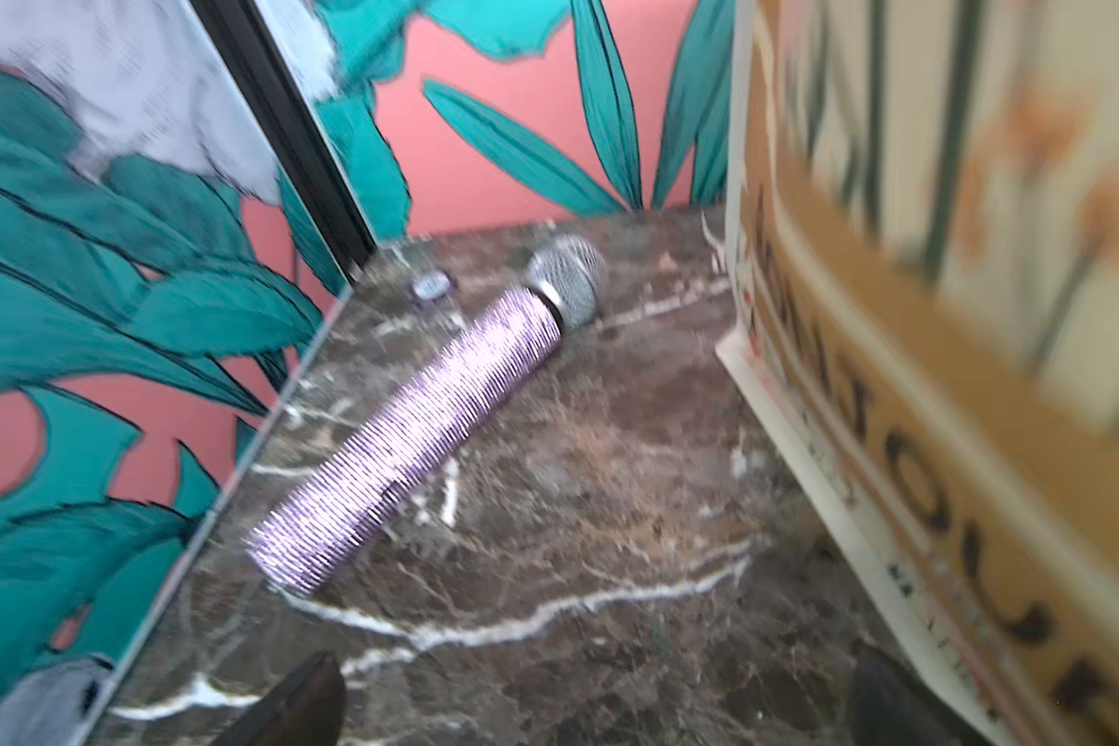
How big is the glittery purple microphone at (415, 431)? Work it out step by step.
True span ≈ 23.2 cm
Edges: (268, 577), (598, 253)
Span in the image = √((598 - 268)² + (577 - 253)²) = 462 px
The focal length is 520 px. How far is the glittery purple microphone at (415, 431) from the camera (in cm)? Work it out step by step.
Distance = focal length · true span / span in the image = 520 · 23.2 / 462 = 26.1 cm
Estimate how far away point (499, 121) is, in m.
0.427
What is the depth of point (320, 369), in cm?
36.0
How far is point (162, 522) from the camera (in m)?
0.317
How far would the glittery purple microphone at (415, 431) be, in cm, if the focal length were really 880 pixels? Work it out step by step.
Distance = focal length · true span / span in the image = 880 · 23.2 / 462 = 44.2 cm
